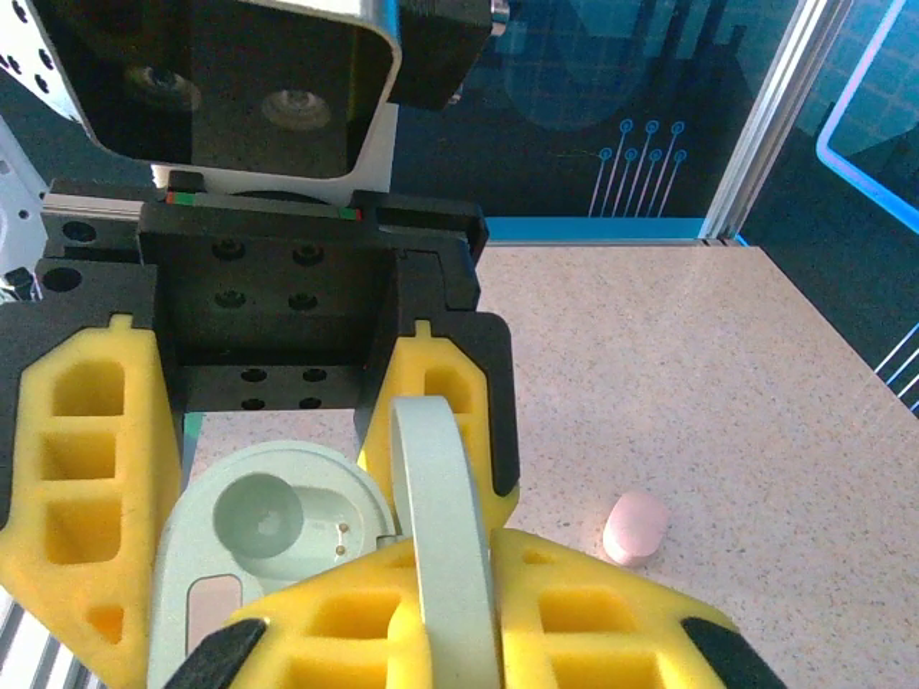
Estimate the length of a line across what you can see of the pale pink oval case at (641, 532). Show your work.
Real size ~ 4.1 cm
Opposite edges: (609, 517), (661, 542)
Size in pixels = sqrt((661 - 609)**2 + (542 - 517)**2) = 58 px
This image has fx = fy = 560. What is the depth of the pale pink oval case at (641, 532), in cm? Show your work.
Distance = focal length * real size / size in pixels = 560 * 4.1 / 58 = 39.6 cm
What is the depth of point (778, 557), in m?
0.45
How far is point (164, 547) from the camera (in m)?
0.09
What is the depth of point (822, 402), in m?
0.58
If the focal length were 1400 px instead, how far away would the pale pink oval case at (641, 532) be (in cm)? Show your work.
Distance = focal length * real size / size in pixels = 1400 * 4.1 / 58 = 99.0 cm
